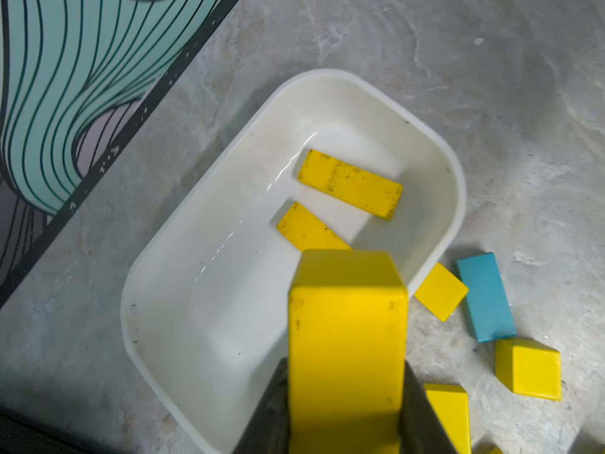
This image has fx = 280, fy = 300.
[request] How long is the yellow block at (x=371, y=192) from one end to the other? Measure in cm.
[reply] About 8.9 cm, I think.
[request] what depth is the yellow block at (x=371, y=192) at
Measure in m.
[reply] The camera is 0.239 m from the yellow block at (x=371, y=192).
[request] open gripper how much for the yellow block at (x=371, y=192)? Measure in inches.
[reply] 1.2 in or so.
